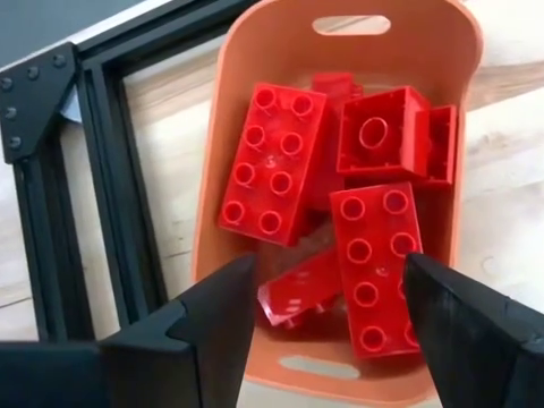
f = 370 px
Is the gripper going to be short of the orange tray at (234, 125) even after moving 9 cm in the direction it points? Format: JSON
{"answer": false}
